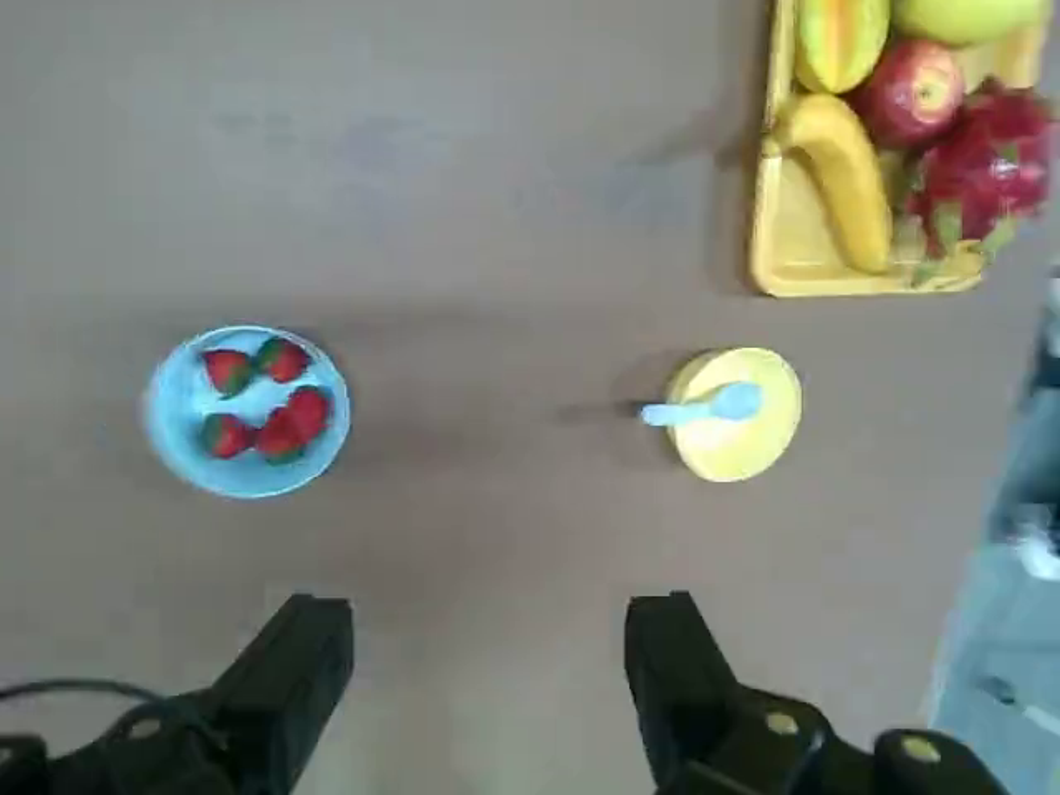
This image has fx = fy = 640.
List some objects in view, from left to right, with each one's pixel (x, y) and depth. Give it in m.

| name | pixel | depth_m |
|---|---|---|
| blue plate | [179, 396] | 0.427 |
| red strawberry | [224, 436] | 0.423 |
| red strawberry | [229, 371] | 0.420 |
| red strawberry | [279, 443] | 0.434 |
| red strawberry | [280, 358] | 0.431 |
| red strawberry | [308, 406] | 0.440 |
| yellow bowl | [714, 449] | 0.573 |
| light blue spoon | [732, 401] | 0.551 |
| yellow tray | [794, 252] | 0.565 |
| yellow banana | [845, 168] | 0.510 |
| red apple | [915, 91] | 0.476 |
| red dragon fruit | [989, 173] | 0.486 |

